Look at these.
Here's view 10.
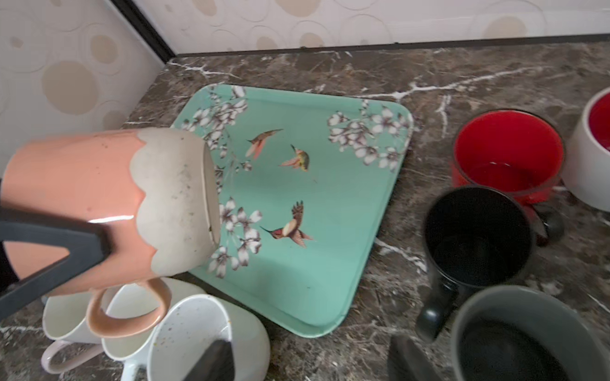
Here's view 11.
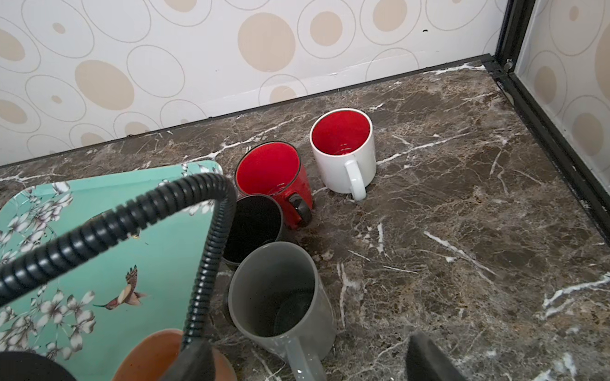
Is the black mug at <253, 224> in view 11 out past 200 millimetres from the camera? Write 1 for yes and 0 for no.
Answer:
1
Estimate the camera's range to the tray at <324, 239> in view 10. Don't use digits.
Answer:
Three hundred eighty-six millimetres.
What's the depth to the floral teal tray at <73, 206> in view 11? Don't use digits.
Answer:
Five hundred sixty-six millimetres.
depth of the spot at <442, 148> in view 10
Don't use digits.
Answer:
Three hundred eighty-nine millimetres.
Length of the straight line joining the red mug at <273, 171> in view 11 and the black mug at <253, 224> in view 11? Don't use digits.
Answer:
Eighty-eight millimetres.
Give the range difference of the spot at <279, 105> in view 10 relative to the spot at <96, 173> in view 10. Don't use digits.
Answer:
Three hundred seventy-five millimetres.
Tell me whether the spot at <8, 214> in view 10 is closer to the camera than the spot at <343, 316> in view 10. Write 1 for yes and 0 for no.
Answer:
1
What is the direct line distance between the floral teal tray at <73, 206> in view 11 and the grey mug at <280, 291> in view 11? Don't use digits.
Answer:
Four hundred fifty-three millimetres.
